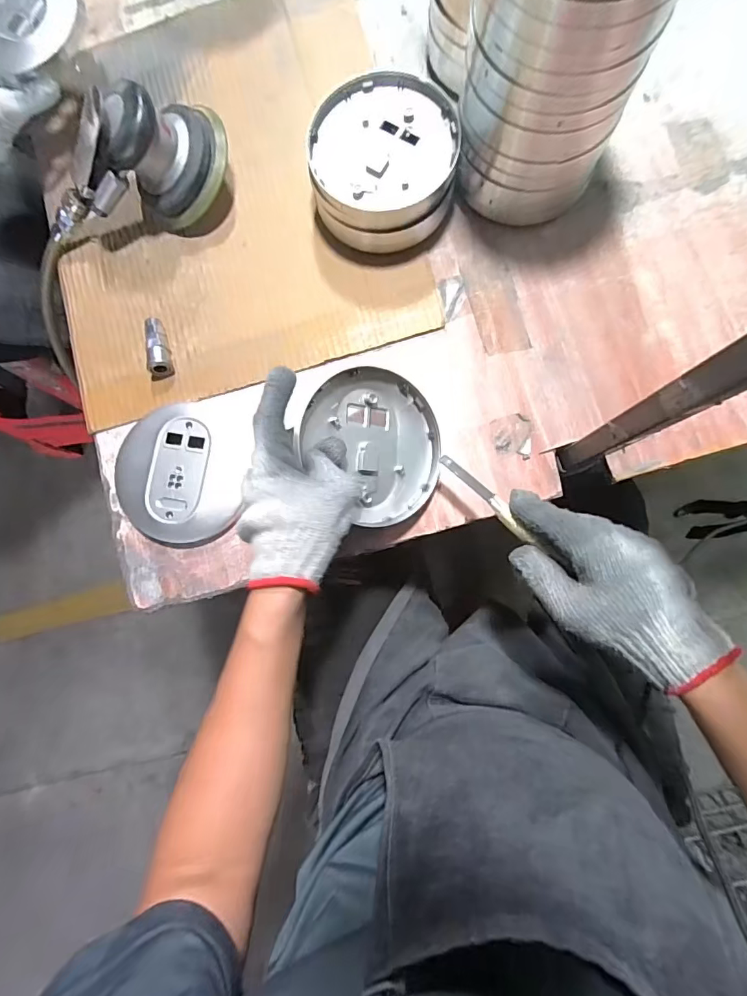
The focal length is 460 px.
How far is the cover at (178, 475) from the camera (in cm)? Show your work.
Opposite edges: (142, 418), (203, 544)
Actual size ~ 13.8 cm
Size in pixels = sqrt((203 - 142)**2 + (544 - 418)**2) = 140 px
Distance = focal length * actual size / size in pixels = 460 * 13.8 / 140 = 45.3 cm
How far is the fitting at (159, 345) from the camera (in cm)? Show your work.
Opposite edges: (150, 317), (163, 379)
Actual size ~ 6.5 cm
Size in pixels = sqrt((163 - 150)**2 + (379 - 317)**2) = 63 px
Distance = focal length * actual size / size in pixels = 460 * 6.5 / 63 = 47.5 cm
